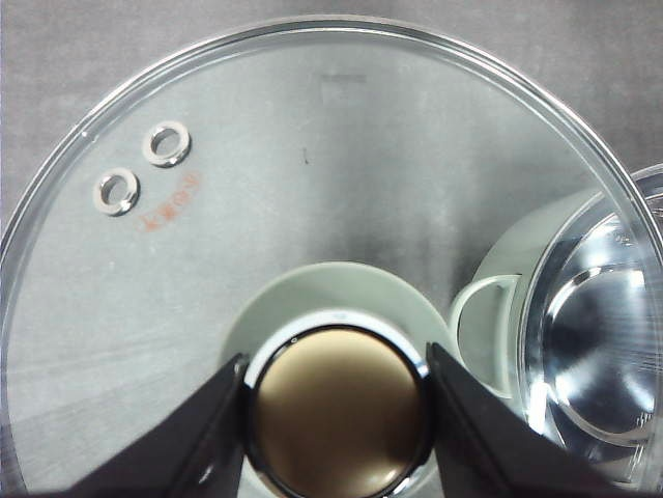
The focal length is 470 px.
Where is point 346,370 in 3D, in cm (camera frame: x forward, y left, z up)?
(9.4, 0.0, -2.5)

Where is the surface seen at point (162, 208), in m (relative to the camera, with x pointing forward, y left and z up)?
(0.419, 0.162, 0.036)

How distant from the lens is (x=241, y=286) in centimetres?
41.0

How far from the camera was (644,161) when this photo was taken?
1.386 ft

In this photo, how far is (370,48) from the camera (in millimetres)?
188

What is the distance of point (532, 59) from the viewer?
1.440ft

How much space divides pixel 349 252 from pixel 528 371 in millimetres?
187

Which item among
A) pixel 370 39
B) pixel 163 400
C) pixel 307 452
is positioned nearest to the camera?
pixel 307 452

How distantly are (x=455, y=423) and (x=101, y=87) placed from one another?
0.464 metres

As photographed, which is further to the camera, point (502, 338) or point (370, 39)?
point (502, 338)

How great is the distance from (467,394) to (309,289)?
0.051 meters

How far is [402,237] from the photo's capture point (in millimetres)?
417

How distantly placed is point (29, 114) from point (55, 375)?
0.772 feet

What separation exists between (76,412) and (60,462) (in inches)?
1.59

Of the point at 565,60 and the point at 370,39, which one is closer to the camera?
the point at 370,39

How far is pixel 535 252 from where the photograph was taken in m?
0.289

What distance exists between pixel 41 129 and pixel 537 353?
0.449 m

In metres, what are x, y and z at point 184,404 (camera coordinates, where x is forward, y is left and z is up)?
(0.082, 0.028, -0.027)

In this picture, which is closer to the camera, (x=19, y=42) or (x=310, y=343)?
(x=310, y=343)

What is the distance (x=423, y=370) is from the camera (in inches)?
3.83

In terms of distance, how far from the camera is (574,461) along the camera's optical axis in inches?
2.63

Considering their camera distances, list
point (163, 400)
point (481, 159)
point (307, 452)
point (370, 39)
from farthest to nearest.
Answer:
point (481, 159), point (163, 400), point (370, 39), point (307, 452)

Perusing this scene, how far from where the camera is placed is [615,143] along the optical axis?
0.426 metres
